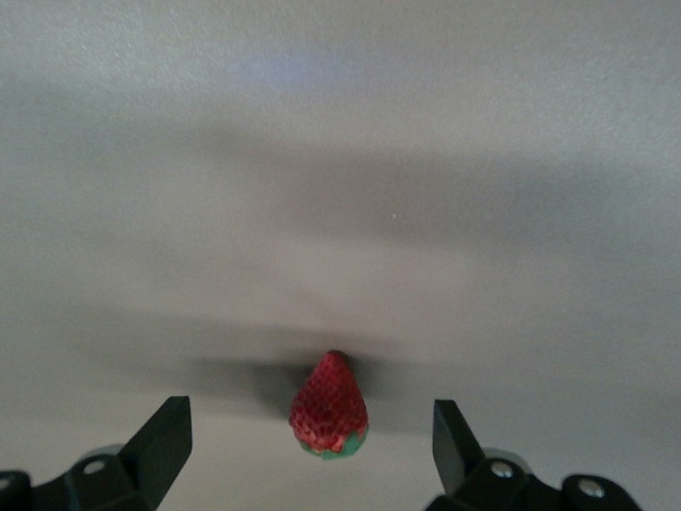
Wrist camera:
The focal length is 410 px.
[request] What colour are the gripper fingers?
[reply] The gripper fingers are black.
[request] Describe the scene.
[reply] A single strawberry lies on a plain, pale surface, with its pointed end facing away from the camera. Two black gripper fingers reach in from the bottom corners, one on each side of it. Soft shadows fall across the otherwise empty surface.
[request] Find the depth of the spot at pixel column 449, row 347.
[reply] 169 mm
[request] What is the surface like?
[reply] It is a plain, pale grey surface with soft shadows across it.
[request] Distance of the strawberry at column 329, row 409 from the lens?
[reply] 154 mm
